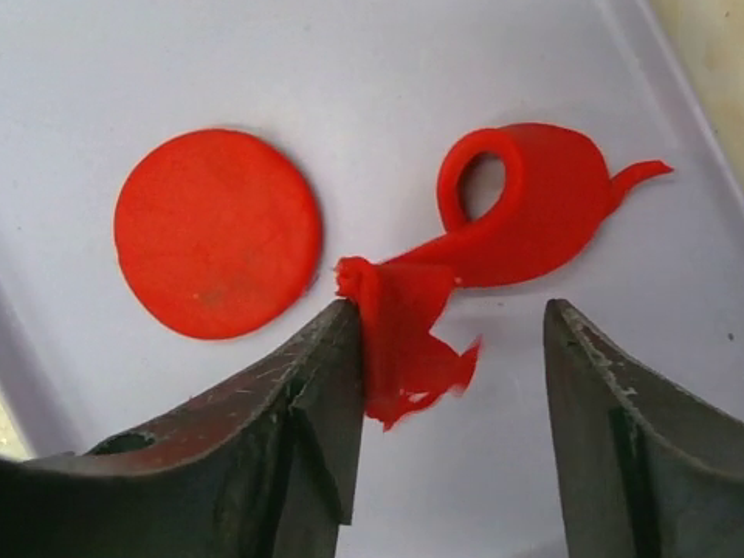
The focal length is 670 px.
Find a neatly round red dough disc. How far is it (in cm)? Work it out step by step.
Position in the image: (216, 214)
Opposite edges: (149, 154), (283, 310)
Size in the image = sqrt((283 - 149)^2 + (310 - 154)^2) = 206 px
Actual size ≈ 6.2 cm
Depth = focal length * actual size / size in the image = 670 * 6.2 / 206 = 20.2 cm
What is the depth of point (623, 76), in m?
0.19
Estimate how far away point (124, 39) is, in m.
0.20
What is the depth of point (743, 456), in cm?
7.2
